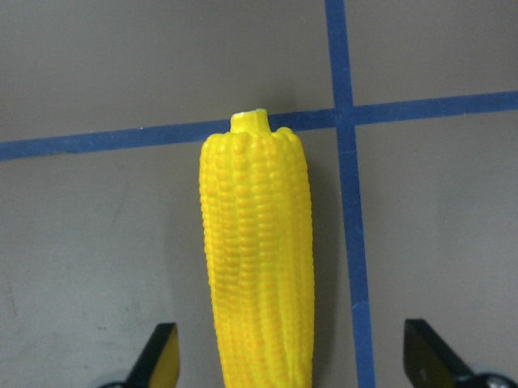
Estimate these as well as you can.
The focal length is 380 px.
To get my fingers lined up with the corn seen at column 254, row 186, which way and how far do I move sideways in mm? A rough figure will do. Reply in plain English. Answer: Centering the tool tip on the corn seen at column 254, row 186 calls for a sideways translation of 15 mm left.
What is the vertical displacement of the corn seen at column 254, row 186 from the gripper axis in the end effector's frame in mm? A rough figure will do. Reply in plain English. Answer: In the wrist camera image, the vertical offset of the corn seen at column 254, row 186 from the gripper's pointing line is 61 mm up.
